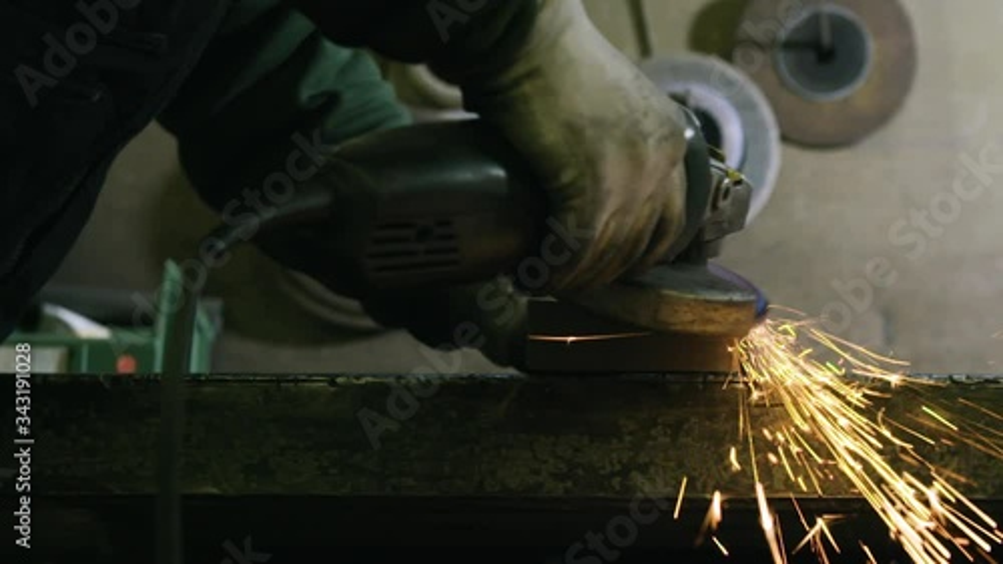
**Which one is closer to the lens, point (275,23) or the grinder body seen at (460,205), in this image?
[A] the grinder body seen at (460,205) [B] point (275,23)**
A

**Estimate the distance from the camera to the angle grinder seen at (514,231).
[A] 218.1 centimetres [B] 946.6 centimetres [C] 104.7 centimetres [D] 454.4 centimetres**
C

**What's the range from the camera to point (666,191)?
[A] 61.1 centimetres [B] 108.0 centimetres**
B

